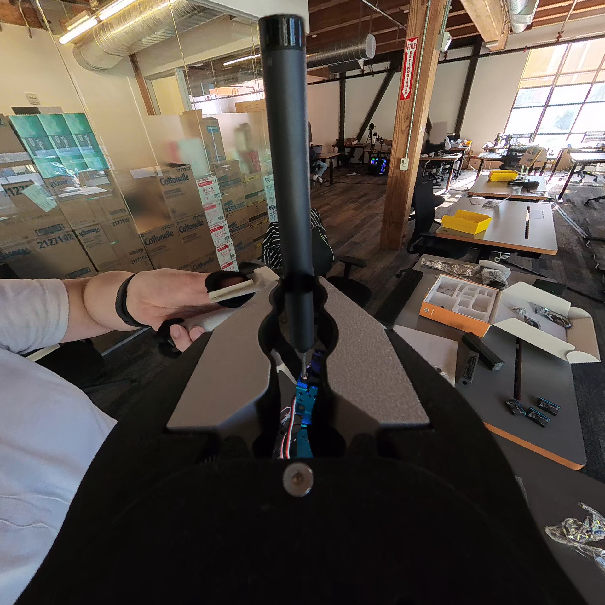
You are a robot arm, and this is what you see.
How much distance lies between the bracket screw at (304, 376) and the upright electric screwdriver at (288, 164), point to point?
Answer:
It comes to 0.16 metres.
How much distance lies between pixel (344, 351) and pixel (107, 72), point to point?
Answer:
It comes to 6.34 metres.
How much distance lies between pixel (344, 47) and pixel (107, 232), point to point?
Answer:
It comes to 5.48 metres.
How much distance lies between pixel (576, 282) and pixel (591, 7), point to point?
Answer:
It comes to 5.66 metres.
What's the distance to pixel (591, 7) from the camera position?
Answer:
4.44 metres from the camera.
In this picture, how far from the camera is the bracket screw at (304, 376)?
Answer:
Roughly 0.21 metres.
